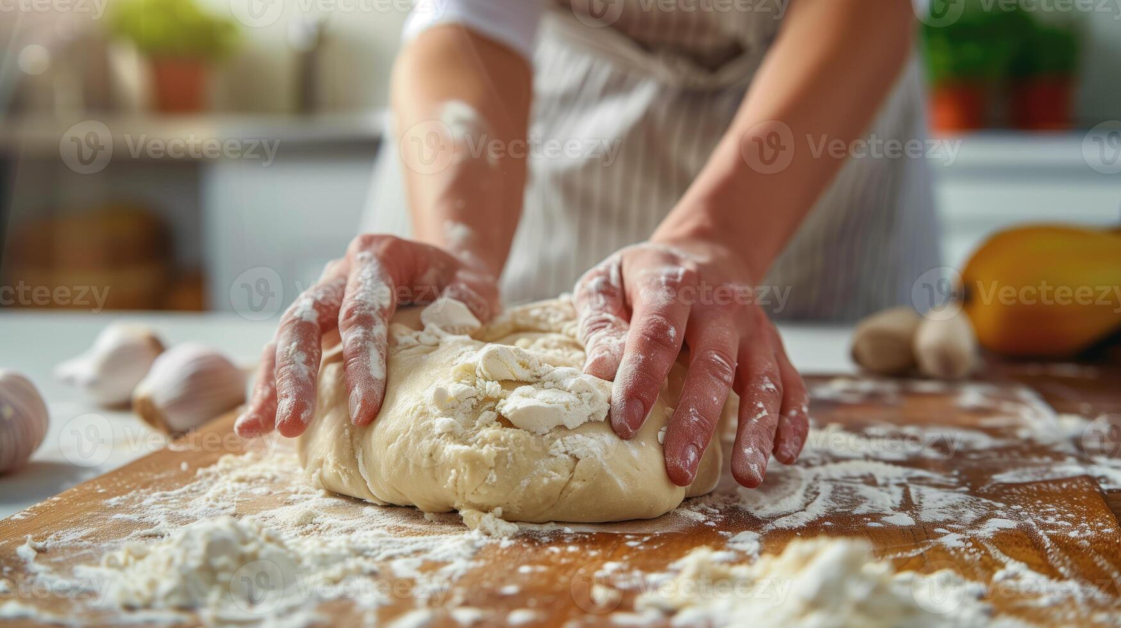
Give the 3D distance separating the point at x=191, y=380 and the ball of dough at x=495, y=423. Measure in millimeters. Just about 288 mm.
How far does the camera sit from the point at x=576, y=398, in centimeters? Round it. Approximately 66 cm.
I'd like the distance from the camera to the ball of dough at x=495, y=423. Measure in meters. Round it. It's about 0.66 m away.
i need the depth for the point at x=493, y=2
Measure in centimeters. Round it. Looks like 97 cm.
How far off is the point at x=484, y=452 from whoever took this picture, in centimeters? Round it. Its depth is about 64 cm.
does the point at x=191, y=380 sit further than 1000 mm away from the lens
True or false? false
